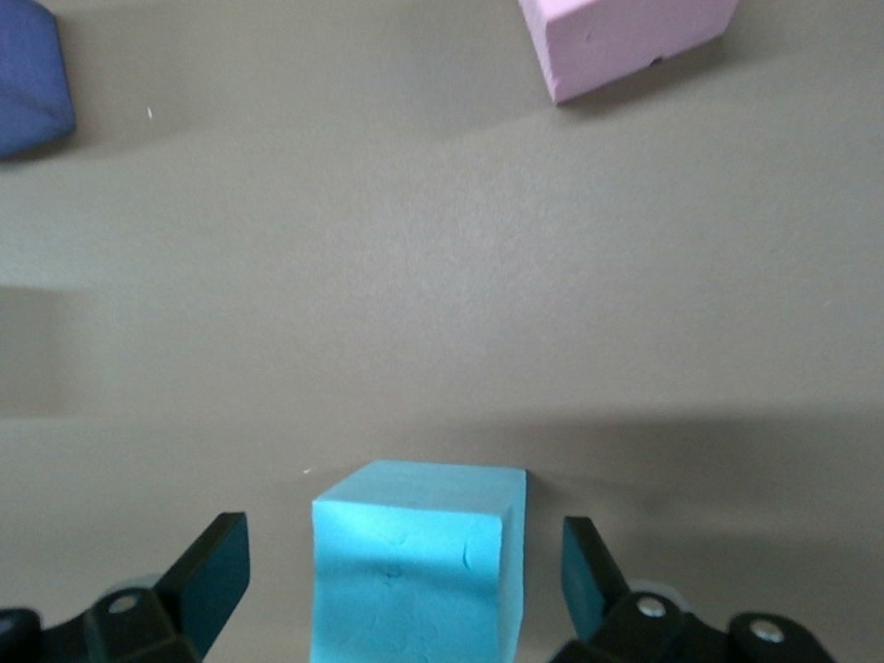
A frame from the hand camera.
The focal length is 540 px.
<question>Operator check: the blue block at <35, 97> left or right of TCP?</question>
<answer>Left.</answer>
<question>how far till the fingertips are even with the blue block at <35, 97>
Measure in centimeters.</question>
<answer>10.0 centimeters.</answer>
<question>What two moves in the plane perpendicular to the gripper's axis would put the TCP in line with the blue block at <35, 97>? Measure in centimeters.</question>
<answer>Left by 17.7 centimeters, up by 15.8 centimeters.</answer>
